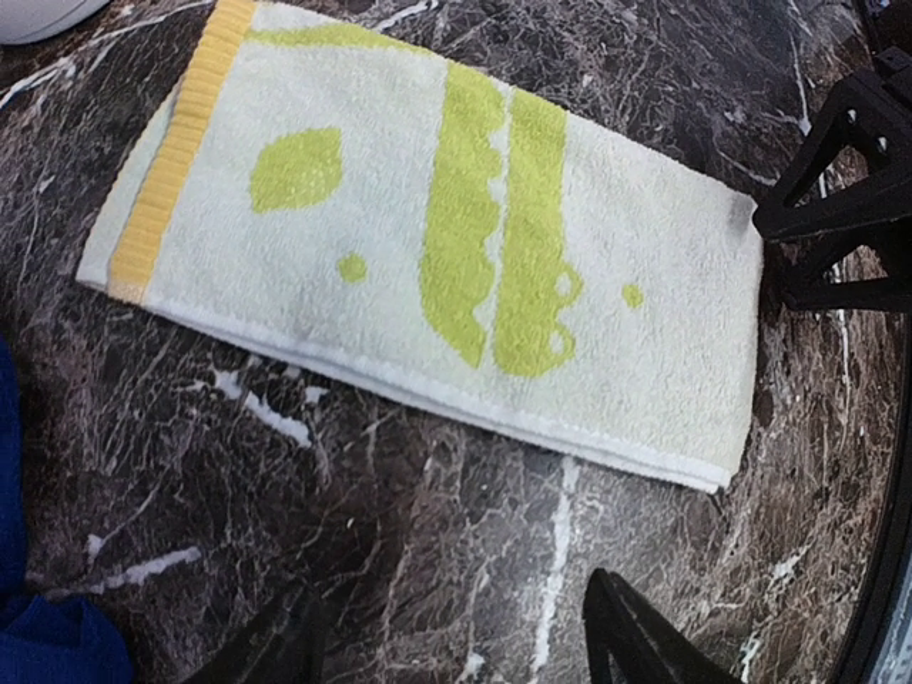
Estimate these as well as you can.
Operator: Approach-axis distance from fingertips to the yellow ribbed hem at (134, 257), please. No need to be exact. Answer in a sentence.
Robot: Along the gripper's pointing direction, the yellow ribbed hem at (134, 257) lies ahead of the fingertips by 7 centimeters.
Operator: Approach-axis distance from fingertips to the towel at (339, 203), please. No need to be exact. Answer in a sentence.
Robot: Along the gripper's pointing direction, the towel at (339, 203) lies ahead of the fingertips by 9 centimeters.
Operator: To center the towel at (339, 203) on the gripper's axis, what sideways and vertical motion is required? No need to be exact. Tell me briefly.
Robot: Move the gripper 4 centimeters left and 7 centimeters up.
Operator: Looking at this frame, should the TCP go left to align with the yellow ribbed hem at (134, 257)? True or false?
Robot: True.
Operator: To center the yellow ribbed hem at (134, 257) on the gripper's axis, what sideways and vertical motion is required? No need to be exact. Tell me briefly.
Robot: Move 10 centimeters left and 6 centimeters up.
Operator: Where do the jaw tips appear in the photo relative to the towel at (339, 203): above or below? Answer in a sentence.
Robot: In the photo, the jaw tips are below the towel at (339, 203).
